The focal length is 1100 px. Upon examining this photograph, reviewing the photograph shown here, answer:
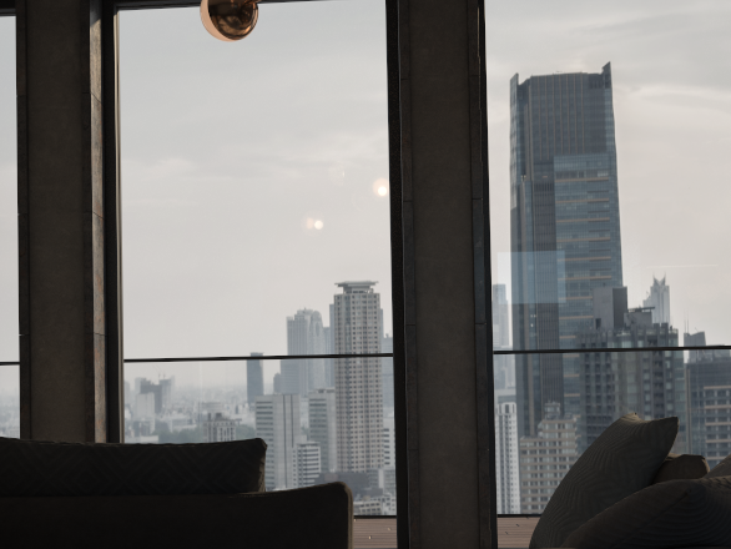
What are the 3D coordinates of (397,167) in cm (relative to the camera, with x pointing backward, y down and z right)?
(-569, -54, 16)

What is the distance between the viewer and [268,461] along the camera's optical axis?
5561mm

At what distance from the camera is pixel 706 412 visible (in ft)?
18.2

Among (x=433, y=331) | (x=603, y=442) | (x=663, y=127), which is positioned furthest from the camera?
(x=663, y=127)

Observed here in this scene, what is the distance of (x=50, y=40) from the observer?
5.57 m

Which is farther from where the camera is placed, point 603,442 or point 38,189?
point 38,189

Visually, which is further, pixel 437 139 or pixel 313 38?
pixel 313 38

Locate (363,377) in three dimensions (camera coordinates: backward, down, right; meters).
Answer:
(-5.60, 0.52, -0.01)

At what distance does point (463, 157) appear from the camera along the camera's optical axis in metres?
5.46

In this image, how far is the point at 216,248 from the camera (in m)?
5.70

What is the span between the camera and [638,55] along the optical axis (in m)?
5.77

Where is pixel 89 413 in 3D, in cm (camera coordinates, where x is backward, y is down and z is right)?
(-531, 68, -136)

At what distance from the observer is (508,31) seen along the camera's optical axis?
19.0ft

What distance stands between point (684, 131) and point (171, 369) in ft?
9.36

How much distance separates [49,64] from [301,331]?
1846 mm

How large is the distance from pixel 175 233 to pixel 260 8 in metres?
1.25

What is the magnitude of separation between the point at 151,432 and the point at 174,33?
2.09m

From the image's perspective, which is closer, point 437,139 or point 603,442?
point 603,442

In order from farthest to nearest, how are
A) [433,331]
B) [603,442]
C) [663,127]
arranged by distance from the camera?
[663,127]
[433,331]
[603,442]

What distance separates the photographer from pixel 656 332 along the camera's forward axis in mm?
5601

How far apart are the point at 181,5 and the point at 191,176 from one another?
901 millimetres

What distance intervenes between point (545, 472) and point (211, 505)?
4050 millimetres

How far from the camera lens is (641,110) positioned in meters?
5.74
